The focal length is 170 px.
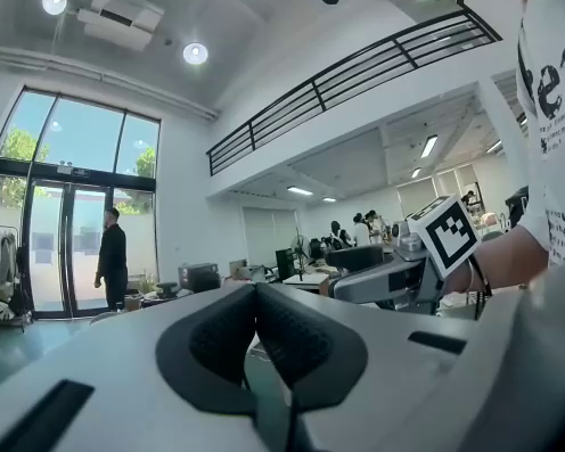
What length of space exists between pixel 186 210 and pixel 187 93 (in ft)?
12.558

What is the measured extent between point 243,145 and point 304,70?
2.434 meters

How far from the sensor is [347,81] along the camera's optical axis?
2620 mm

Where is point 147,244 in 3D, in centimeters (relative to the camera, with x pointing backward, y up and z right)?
(-340.3, -54.0, -319.6)

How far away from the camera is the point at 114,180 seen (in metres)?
2.777

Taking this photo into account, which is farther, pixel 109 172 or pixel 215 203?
pixel 215 203

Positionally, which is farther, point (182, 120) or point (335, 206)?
point (335, 206)

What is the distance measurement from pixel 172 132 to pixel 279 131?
3202mm

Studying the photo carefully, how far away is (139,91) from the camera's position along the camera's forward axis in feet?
8.920

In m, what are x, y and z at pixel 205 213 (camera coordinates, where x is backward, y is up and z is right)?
(-4.670, 0.331, -2.226)

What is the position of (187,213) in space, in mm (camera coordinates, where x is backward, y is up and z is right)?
(-4195, 291, -2555)

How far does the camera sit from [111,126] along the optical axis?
103.92 inches

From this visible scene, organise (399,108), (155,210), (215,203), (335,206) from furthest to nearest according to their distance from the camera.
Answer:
(335,206), (215,203), (155,210), (399,108)

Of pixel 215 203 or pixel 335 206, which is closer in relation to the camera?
pixel 215 203

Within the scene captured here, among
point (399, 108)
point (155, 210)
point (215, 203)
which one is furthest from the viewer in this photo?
point (215, 203)

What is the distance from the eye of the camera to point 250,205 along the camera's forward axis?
20.509 ft

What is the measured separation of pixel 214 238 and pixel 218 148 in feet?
9.122

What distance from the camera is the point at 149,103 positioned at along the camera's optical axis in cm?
318.1

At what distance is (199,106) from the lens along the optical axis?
415.9 centimetres

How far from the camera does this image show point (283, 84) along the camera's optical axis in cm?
336.5

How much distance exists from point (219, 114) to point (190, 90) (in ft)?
4.287

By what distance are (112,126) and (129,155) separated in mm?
976

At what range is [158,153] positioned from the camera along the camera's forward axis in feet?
11.806
